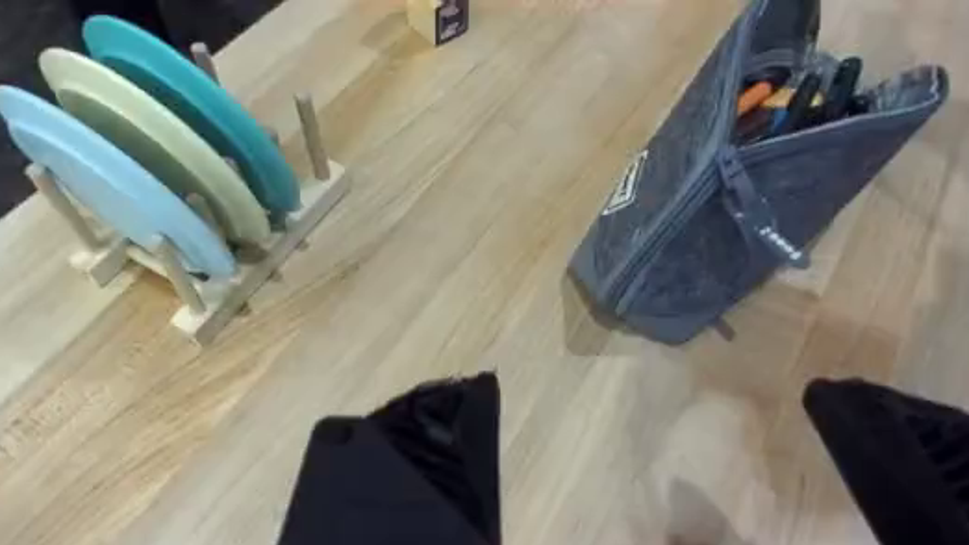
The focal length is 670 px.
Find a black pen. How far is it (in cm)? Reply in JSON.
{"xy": [805, 101], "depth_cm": 40.1}
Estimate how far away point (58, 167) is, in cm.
27.6
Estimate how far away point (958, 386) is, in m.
0.359
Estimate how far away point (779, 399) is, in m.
0.348
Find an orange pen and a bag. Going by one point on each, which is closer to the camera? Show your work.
Orange pen: pixel (758, 97), depth ~ 40.9 cm
Bag: pixel (730, 223), depth ~ 32.0 cm
Depths: 32.0 < 40.9
Closer: bag
